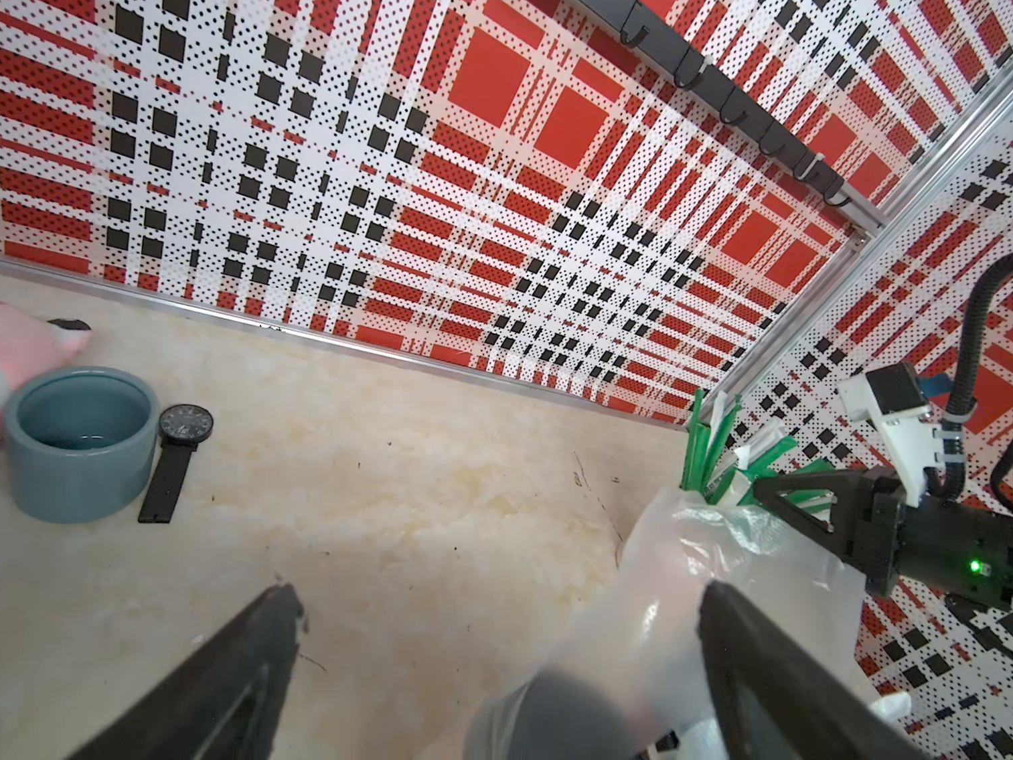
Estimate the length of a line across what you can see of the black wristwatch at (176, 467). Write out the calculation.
Actual span ≈ 10.5 cm
Edges: (164, 522), (190, 404)
Apparent span = √((190 - 164)² + (522 - 404)²) = 121 px
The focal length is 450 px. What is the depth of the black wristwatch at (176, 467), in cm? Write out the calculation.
Distance = focal length × actual span / apparent span = 450 × 10.5 / 121 = 39.0 cm
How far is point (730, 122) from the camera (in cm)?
53.5
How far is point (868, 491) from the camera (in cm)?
32.3
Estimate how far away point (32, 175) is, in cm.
43.4
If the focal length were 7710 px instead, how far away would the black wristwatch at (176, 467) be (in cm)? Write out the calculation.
Distance = focal length × actual span / apparent span = 7710 × 10.5 / 121 = 669.0 cm
